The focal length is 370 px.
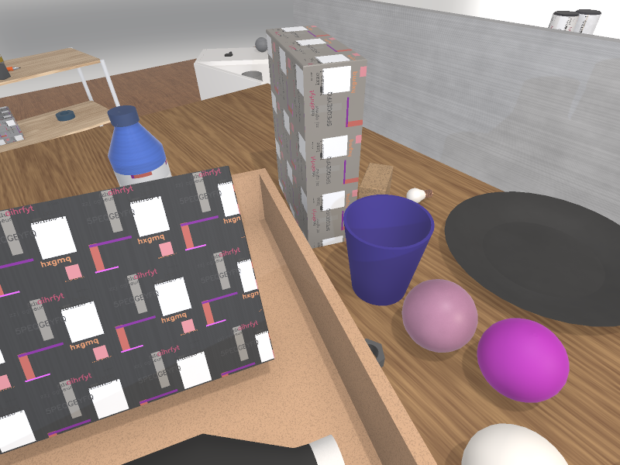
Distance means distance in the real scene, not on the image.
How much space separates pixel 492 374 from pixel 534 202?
0.31 metres

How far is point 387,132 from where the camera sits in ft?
2.74

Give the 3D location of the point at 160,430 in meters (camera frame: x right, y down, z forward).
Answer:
(-0.121, 0.161, 0.301)

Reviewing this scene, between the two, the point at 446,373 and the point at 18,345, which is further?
the point at 446,373

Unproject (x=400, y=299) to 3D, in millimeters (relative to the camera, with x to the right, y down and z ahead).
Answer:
(98, 73, 403)

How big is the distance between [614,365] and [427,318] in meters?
0.19

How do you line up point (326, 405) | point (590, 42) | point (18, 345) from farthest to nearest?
1. point (590, 42)
2. point (326, 405)
3. point (18, 345)

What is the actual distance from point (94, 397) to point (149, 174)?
0.830ft

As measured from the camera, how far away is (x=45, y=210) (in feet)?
0.82

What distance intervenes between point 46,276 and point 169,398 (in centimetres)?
14.4

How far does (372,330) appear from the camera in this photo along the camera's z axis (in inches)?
14.74

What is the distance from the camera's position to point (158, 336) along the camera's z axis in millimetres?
283

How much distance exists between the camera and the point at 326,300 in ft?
1.03

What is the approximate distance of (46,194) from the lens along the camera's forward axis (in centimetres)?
58.0

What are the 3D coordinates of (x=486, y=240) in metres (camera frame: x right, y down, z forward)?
(0.223, 0.010, 0.470)

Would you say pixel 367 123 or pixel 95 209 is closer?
pixel 95 209

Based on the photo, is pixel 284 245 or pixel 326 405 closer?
pixel 326 405

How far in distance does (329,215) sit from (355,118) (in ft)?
0.39

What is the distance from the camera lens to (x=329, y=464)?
0.748 feet

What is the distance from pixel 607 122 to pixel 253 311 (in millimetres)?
540

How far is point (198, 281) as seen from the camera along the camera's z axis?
28.7cm

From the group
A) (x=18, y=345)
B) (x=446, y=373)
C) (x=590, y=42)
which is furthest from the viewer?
(x=590, y=42)

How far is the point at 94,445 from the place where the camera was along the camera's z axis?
29.3 cm
